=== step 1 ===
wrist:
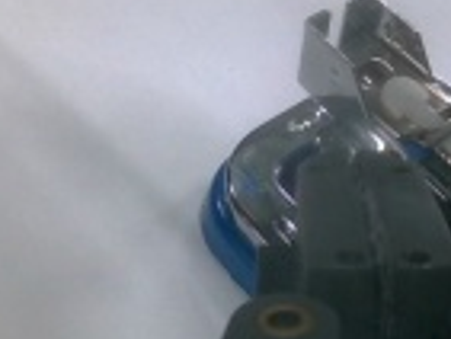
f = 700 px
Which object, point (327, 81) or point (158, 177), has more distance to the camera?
Point (158, 177)
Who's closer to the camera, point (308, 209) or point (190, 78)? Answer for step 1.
Point (308, 209)
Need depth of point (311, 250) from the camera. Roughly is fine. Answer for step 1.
About 74 mm
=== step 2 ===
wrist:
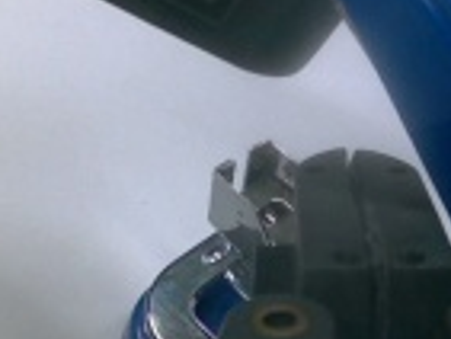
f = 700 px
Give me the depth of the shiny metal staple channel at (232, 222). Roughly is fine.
About 120 mm
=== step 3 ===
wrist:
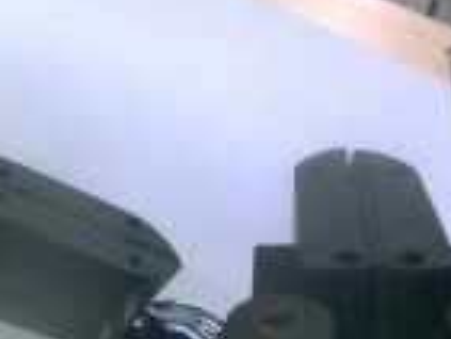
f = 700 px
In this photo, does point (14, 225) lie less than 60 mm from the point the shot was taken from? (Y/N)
N
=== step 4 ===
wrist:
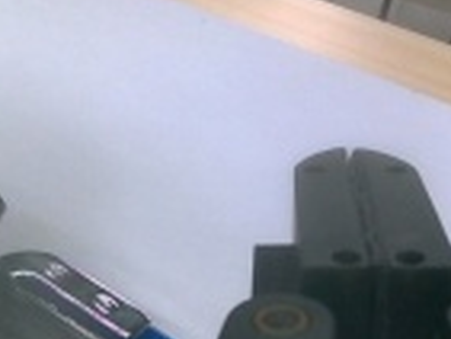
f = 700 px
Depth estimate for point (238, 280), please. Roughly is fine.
About 212 mm
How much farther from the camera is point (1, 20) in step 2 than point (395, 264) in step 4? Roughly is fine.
156 mm
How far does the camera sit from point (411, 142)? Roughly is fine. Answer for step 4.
About 276 mm
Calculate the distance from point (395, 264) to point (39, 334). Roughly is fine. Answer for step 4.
About 107 mm
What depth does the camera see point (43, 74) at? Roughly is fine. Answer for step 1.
About 163 mm
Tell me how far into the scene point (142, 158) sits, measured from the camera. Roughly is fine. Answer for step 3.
About 237 mm
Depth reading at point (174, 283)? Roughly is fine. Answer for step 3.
About 197 mm
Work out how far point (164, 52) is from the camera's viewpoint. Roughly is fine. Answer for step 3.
About 293 mm
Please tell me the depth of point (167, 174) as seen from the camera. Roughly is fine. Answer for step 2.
About 184 mm
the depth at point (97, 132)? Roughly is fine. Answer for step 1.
About 152 mm
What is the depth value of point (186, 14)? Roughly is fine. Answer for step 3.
About 319 mm
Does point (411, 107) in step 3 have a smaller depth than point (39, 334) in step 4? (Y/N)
N
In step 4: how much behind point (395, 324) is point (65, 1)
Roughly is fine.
About 276 mm
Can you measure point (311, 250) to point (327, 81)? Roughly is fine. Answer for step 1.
About 38 mm
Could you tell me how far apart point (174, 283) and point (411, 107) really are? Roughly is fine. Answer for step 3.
About 133 mm
